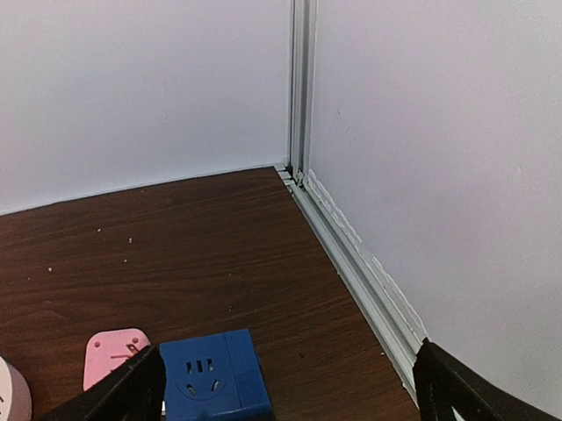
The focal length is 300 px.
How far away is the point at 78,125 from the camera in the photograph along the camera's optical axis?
0.368 m

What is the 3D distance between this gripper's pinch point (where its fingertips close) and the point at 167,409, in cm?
9.2

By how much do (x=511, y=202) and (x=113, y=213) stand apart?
1.452 feet

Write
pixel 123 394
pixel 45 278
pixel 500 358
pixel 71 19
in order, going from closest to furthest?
pixel 123 394 < pixel 500 358 < pixel 45 278 < pixel 71 19

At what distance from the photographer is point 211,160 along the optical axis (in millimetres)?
475

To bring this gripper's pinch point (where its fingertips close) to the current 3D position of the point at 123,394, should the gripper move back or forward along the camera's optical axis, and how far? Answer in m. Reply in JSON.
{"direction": "back", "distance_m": 0.028}

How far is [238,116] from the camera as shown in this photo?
450mm

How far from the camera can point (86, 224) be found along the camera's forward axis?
0.348 m

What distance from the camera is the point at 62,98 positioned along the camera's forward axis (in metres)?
0.338

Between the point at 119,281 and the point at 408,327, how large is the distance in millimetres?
285

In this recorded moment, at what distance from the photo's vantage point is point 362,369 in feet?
0.682

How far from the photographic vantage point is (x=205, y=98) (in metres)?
0.418

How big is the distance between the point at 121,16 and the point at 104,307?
0.375 m

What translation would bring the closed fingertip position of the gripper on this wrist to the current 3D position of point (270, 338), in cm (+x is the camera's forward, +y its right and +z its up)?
(14.0, -1.4, -5.4)

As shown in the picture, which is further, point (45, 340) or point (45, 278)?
point (45, 278)

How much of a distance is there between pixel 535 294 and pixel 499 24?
0.571ft

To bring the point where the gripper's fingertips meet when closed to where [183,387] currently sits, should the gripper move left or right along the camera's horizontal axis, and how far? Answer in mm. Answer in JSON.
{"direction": "left", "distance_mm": 59}

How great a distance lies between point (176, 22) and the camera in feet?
1.125

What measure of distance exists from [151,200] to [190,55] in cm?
21.7

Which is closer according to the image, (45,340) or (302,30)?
(45,340)

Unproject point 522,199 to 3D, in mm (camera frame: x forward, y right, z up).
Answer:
(147, 150, 6)

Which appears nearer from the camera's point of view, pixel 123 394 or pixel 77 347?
pixel 123 394

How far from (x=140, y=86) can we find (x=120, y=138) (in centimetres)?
8.7

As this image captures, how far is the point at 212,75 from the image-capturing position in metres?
0.403

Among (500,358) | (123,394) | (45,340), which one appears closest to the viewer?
(123,394)

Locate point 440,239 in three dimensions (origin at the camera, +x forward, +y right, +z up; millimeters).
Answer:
(230, 132, -26)

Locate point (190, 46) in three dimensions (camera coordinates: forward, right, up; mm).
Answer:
(369, -135, 232)
